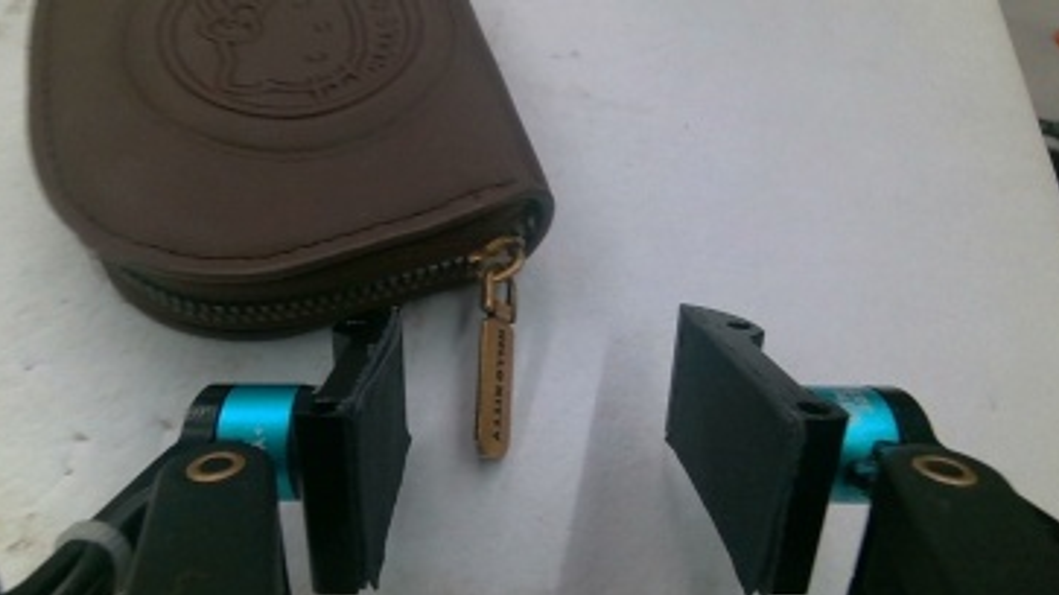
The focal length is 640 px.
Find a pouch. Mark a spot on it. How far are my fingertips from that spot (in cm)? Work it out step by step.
Where the fingertips would meet: at (538, 392), depth ≈ 11.4 cm
Pouch: at (284, 156), depth ≈ 10.7 cm
Forward = object depth − fingertip depth = 10.7 − 11.4 = -0.7 cm
Right of the fingertips ≈ -4.3 cm
Down from the fingertips ≈ -4.0 cm
Distance = √(forward² + right² + down²) = √((-0.7)² + (-4.3)² + (-4.0)²) = 5.9 cm
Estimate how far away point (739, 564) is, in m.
0.08
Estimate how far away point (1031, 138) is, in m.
0.16
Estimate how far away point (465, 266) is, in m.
0.11
